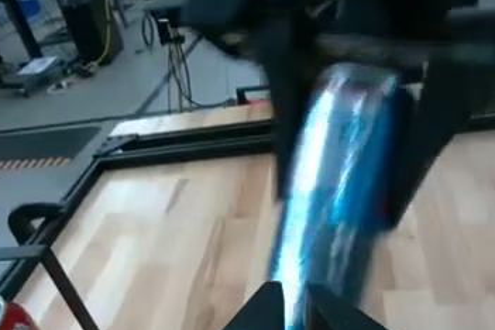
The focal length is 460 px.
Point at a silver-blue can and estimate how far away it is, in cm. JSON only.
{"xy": [350, 145], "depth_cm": 19.0}
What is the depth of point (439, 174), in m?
0.55
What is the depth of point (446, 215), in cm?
48.8
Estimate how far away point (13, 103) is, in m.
3.82
